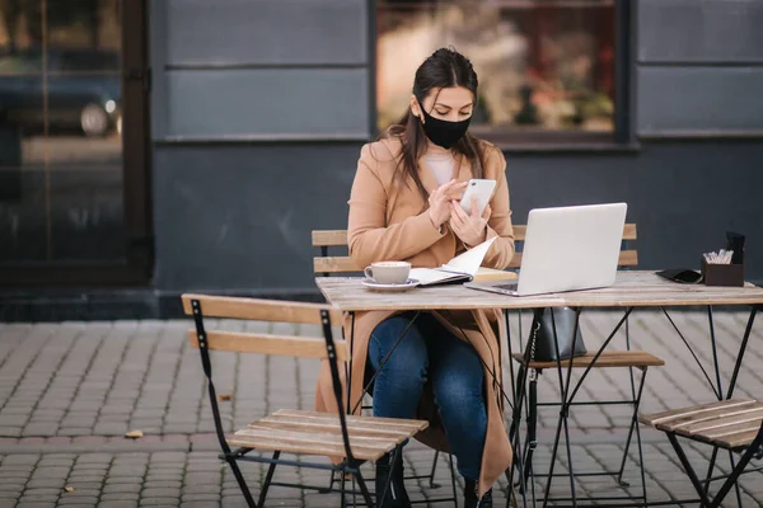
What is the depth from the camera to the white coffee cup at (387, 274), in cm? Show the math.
Edges: (364, 271), (410, 271)
Actual size across the view ≈ 16.3 cm
Size in the image = 410 - 364 = 46 px
Focal length ≈ 1980 px
Distance = focal length × actual size / size in the image = 1980 × 16.3 / 46 = 701.6 cm
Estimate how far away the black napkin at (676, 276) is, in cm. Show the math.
Edges: (656, 274), (701, 276)
Actual size across the view ≈ 17.3 cm
Size in the image = √((701 - 656)² + (276 - 274)²) = 45 px
Distance = focal length × actual size / size in the image = 1980 × 17.3 / 45 = 761.2 cm
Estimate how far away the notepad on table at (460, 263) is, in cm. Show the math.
Edges: (409, 275), (495, 241)
Actual size across the view ≈ 34.7 cm
Size in the image = √((495 - 409)² + (275 - 241)²) = 92 px
Distance = focal length × actual size / size in the image = 1980 × 34.7 / 92 = 746.8 cm
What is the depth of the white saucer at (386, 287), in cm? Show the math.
Edges: (362, 283), (418, 284)
Actual size across the view ≈ 20.0 cm
Size in the image = √((418 - 362)² + (284 - 283)²) = 56 px
Distance = focal length × actual size / size in the image = 1980 × 20.0 / 56 = 707.1 cm
